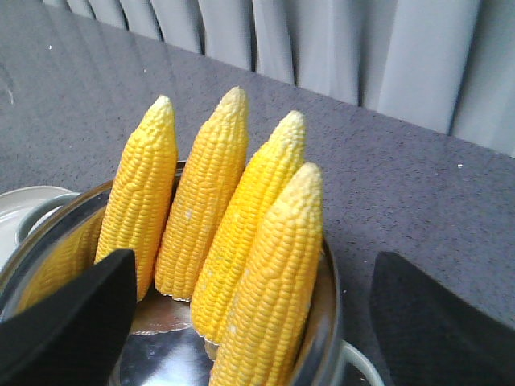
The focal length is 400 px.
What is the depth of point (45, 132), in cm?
65.2
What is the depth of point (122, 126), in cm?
63.7
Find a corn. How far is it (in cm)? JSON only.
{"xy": [215, 164], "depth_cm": 28.7}
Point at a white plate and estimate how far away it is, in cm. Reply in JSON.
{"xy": [17, 203], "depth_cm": 50.6}
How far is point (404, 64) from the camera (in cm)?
50.8
